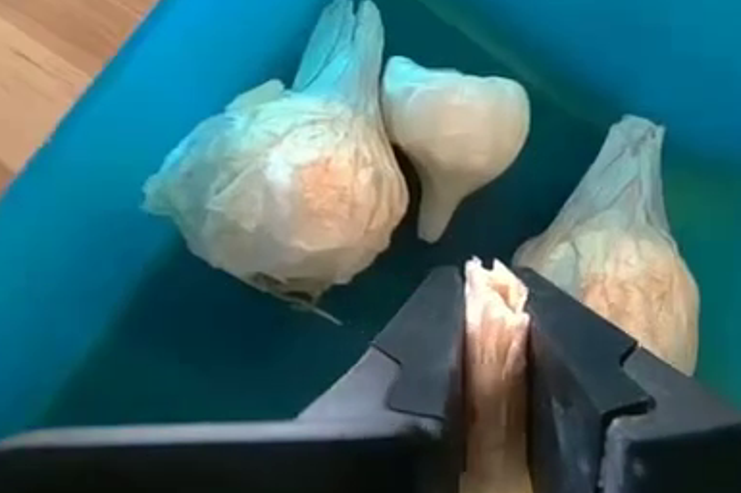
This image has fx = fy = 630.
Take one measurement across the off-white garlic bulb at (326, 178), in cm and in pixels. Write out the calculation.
Actual size: about 4.0 cm
Endpoints: (246, 92), (387, 245)
Size in the image = sqrt((387 - 246)^2 + (245 - 92)^2) = 208 px
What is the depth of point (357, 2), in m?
0.15
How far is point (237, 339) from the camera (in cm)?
14.3
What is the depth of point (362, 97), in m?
0.13
